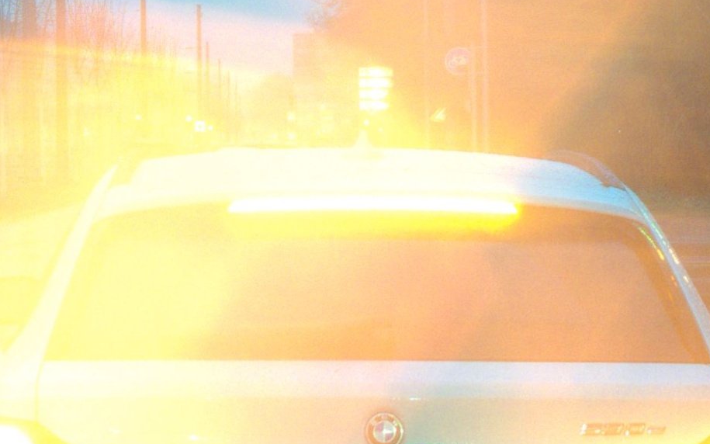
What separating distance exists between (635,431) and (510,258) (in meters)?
0.40

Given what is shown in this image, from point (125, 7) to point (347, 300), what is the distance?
64.7 metres

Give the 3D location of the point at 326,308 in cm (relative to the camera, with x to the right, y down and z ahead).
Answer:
(-5, 16, 493)

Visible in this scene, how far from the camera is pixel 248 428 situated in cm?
488

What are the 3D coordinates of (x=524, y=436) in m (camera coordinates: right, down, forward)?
(0.31, 0.39, 4.87)

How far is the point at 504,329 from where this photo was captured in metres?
4.92

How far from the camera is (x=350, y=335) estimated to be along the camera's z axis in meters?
4.91

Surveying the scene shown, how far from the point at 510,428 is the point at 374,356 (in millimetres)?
284

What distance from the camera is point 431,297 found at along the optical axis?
16.2 ft

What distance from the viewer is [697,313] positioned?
4927 mm

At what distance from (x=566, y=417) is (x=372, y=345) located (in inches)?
14.9

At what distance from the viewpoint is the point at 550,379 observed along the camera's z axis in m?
4.89

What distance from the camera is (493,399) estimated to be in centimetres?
491

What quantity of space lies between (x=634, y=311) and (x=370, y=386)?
1.65ft

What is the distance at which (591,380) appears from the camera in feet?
16.1

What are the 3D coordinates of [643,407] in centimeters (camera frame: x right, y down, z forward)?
(53, 34, 492)

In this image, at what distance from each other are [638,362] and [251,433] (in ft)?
2.39

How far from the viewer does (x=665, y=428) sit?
4.91 metres
